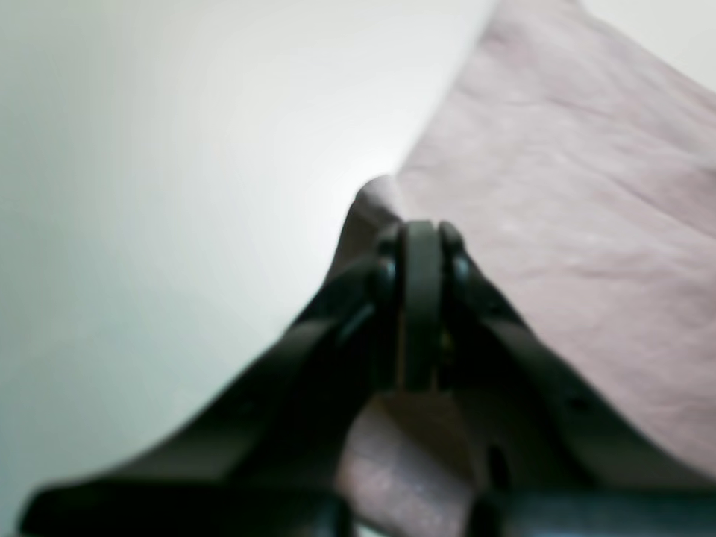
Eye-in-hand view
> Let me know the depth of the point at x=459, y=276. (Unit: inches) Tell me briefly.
Somewhere near 3.8 inches.
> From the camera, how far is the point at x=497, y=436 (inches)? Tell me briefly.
3.0 inches from the camera.
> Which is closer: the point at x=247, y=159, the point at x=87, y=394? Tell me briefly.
That would be the point at x=87, y=394.
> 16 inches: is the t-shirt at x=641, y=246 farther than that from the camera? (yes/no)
no
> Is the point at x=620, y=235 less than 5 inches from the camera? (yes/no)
no
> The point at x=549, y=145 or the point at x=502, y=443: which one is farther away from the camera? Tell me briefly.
The point at x=549, y=145 is farther.
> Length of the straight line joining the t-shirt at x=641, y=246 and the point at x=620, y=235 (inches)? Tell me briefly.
I'd say 0.6 inches.
